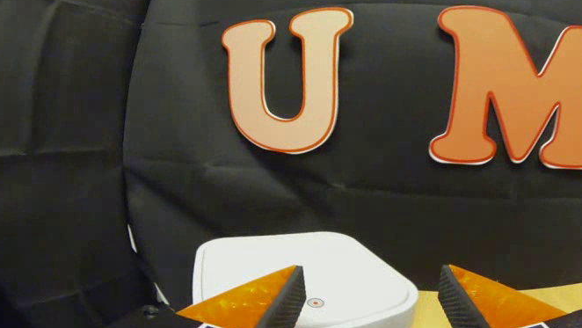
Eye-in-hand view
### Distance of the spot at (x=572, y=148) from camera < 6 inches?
Nope

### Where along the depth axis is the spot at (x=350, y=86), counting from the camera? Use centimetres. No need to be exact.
The camera is 49 centimetres from the spot at (x=350, y=86).

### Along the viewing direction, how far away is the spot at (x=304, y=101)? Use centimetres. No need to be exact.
Roughly 54 centimetres.

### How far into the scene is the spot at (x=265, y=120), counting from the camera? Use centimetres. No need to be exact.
Roughly 61 centimetres from the viewpoint.

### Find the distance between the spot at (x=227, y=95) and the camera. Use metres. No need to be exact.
I'd estimate 0.67 metres.

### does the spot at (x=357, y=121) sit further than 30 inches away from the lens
Nope

